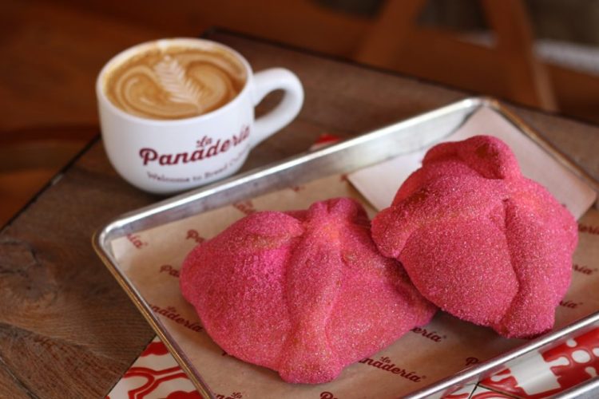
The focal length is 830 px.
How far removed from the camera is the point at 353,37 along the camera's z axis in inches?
63.9

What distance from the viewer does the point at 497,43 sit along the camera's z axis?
137 centimetres

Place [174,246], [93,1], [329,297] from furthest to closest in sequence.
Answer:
1. [93,1]
2. [174,246]
3. [329,297]

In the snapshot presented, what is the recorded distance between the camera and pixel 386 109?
2.64ft

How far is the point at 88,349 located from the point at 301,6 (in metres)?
1.23

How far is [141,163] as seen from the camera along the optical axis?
0.67 metres

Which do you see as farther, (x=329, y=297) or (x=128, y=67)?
(x=128, y=67)

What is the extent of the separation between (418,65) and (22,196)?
0.76m

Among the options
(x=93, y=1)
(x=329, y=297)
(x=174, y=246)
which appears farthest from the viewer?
(x=93, y=1)

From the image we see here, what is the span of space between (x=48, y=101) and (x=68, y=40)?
6.3 inches

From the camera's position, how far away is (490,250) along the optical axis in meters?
0.52

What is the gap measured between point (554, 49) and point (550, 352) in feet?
3.59

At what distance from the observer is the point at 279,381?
20.8 inches

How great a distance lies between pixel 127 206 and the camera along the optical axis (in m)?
0.71

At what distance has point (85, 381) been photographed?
0.56 metres

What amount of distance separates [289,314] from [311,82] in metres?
0.38

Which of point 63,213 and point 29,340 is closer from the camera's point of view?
point 29,340

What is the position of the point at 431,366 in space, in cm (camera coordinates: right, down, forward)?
(9, 11, 54)

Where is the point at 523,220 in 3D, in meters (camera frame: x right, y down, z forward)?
(0.14, 0.01, 0.53)

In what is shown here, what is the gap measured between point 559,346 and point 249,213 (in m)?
0.25

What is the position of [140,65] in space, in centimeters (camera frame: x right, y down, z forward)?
(-14, -11, 71)

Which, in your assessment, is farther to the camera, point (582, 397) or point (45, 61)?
point (45, 61)

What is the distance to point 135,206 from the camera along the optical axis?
2.32ft
